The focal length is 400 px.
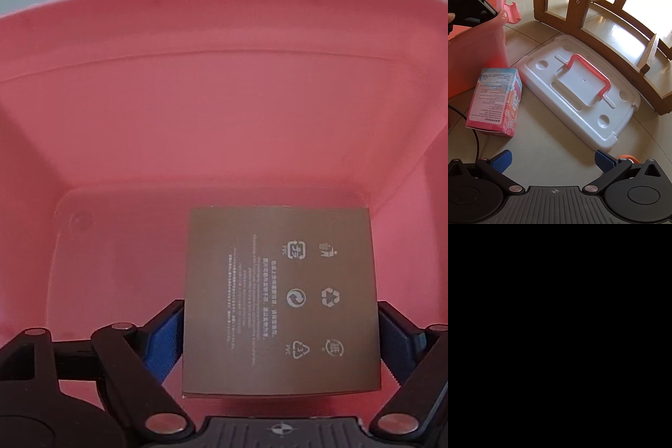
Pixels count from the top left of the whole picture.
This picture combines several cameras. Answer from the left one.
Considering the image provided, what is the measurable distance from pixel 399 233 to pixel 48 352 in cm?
16.8

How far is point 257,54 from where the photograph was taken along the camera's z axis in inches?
6.62

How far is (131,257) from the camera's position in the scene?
264mm

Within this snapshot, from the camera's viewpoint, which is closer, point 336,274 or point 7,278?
point 336,274

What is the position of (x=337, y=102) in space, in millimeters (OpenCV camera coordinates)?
(56, -61, 186)

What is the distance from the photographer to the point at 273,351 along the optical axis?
0.118 meters

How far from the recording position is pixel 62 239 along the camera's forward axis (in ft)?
0.902

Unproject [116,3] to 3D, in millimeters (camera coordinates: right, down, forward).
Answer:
(-49, -94, 147)

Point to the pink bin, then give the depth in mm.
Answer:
(216, 82), 186 mm

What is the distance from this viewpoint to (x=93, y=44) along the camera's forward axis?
0.167 m

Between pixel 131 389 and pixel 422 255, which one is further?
pixel 422 255

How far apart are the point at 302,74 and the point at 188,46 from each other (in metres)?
0.055

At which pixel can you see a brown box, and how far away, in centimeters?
(280, 295), 12.4 centimeters

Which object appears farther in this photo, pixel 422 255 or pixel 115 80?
pixel 115 80

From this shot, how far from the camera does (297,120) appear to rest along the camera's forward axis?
0.202 meters

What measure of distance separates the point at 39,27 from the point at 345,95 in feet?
0.505

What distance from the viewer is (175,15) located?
15.3 centimetres

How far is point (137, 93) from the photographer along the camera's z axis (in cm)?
19.5

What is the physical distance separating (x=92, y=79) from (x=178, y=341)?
0.138 m
